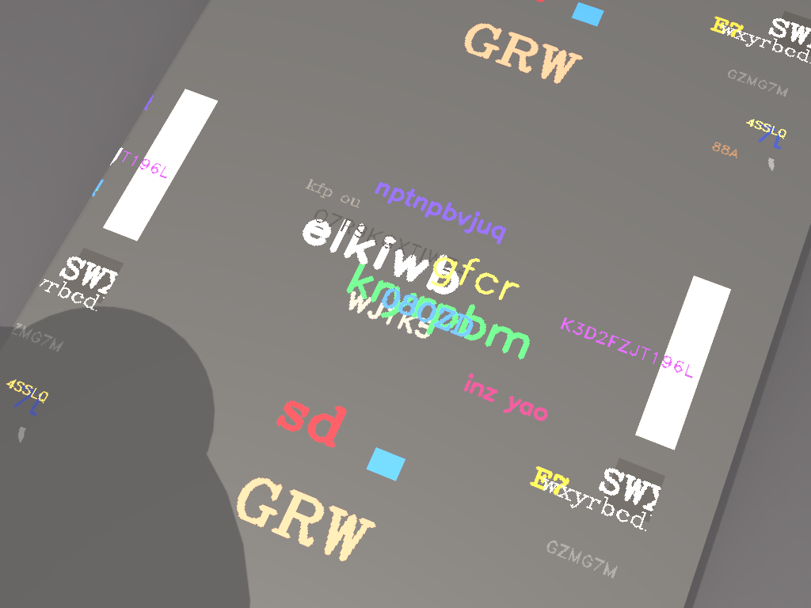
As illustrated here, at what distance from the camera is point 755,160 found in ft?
0.97

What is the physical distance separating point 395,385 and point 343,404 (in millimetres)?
11

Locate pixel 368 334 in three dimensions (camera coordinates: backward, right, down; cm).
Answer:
(-27.7, -0.7, 0.6)

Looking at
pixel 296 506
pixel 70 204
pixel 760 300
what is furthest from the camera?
pixel 70 204

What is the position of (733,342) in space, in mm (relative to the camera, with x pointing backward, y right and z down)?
(-278, 67, 8)

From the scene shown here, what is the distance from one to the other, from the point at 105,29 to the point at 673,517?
174mm

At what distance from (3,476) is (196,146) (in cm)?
8.2

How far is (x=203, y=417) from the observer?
26.9cm

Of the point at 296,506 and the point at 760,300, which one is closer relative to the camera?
the point at 296,506

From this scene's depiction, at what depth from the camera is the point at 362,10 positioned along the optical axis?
313 millimetres

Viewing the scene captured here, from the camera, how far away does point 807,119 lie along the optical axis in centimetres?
30.2

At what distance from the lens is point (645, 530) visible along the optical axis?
0.26 meters

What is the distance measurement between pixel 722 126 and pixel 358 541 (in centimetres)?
12.3

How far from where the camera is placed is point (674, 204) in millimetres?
292

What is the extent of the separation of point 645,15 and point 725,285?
0.07m

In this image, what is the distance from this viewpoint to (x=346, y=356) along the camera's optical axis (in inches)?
10.83

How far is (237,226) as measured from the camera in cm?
28.8

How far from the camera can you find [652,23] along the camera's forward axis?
0.31 m

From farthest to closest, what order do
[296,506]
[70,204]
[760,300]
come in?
[70,204], [760,300], [296,506]

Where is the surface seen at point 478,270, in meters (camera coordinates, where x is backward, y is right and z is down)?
(-0.284, 0.015, -0.007)

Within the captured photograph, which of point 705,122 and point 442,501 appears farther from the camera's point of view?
point 705,122

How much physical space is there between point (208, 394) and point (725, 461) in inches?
4.04
